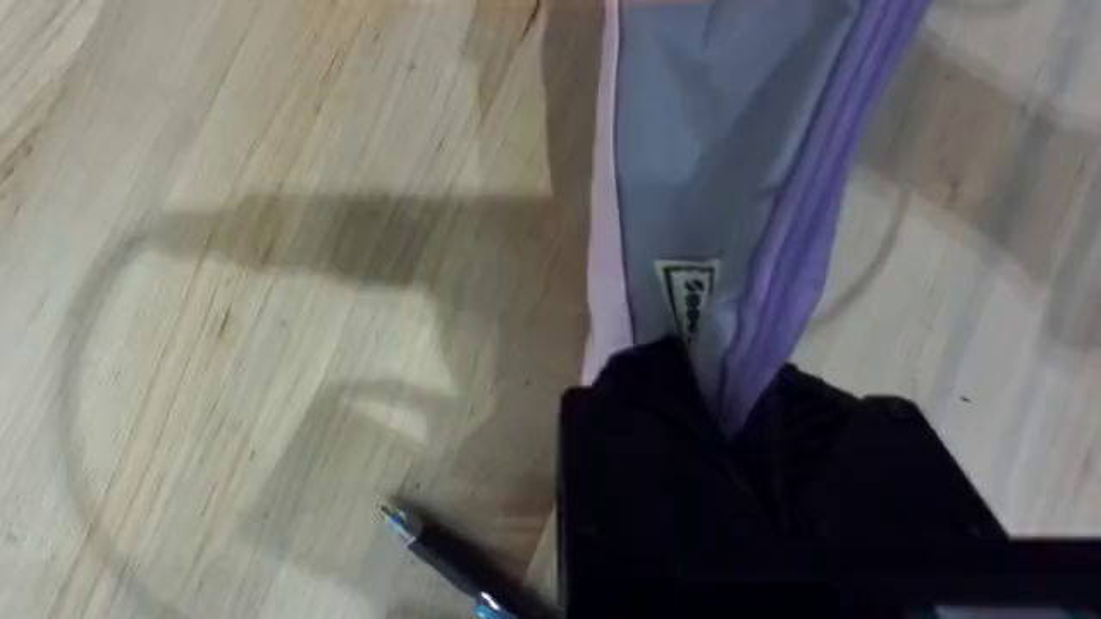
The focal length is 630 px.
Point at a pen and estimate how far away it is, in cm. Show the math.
Pixel: (437, 559)
Endpoints: (452, 585), (481, 549)
Size in the image = sqrt((481 - 452)^2 + (585 - 549)^2) = 46 px
Actual size: about 1.8 cm
Depth = focal length * actual size / size in the image = 630 * 1.8 / 46 = 24.7 cm
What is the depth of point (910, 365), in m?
0.29
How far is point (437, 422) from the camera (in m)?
0.25
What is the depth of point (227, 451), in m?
0.23
